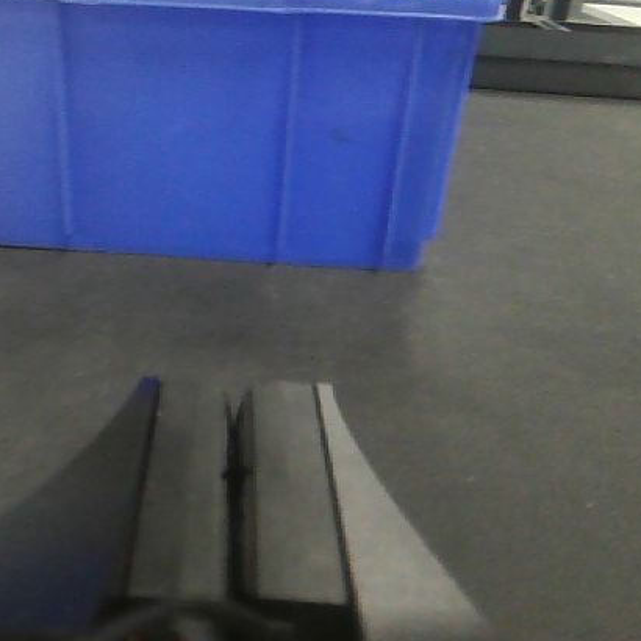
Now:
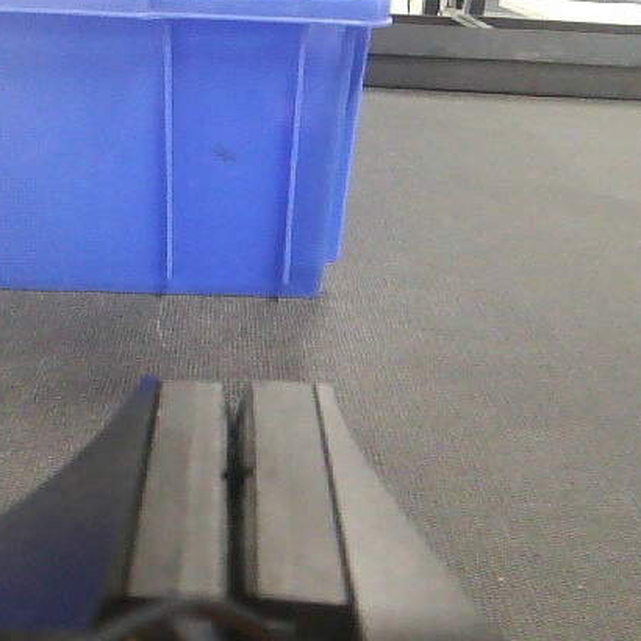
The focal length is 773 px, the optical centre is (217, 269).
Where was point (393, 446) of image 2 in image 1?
[490, 395]
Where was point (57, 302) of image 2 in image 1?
[182, 265]
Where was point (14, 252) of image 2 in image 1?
[147, 219]
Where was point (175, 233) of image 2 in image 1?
[290, 208]
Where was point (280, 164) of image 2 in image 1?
[389, 148]
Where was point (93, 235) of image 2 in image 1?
[216, 206]
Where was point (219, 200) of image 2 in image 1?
[331, 179]
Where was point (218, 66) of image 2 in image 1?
[339, 58]
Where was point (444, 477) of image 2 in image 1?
[537, 422]
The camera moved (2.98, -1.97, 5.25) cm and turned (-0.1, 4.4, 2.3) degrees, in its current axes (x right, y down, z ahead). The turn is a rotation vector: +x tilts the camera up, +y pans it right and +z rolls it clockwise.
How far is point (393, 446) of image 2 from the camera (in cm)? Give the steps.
Match in image 1: (490, 395)
Lens distortion: small
Corrected for the turn = (490, 395) rotated by (0.1, -4.4, -2.3) degrees = (429, 381)
Parallax in y = 381 - 446 = -65 px
Pixels from centre = 381 - 269 = 112 px
Depth = (focal length · move down - pixels from centre · move ahead) / parallax = (773 · (-1.97) - 112 · 5.25) / (-65) = (-1522.81 - 588) / (-65) = -2110.81 / (-65) = 32.5 cm
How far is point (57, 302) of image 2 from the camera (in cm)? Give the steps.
Match in image 1: (182, 265)
Lens distortion: small
Corrected for the turn = (182, 265) rotated by (0.1, -4.4, -2.3) degrees = (122, 266)
Parallax in x = 122 - 57 = 65 px
Pixels from centre = 122 - 217 = -95 px
Depth = (focal length · move right - pixels from centre · move ahead) / parallax = (773 · 2.98 - (-95) · 5.25) / 65 = (2303.54 - (-498.75)) / 65 = 2802.29 / 65 = 43.1 cm
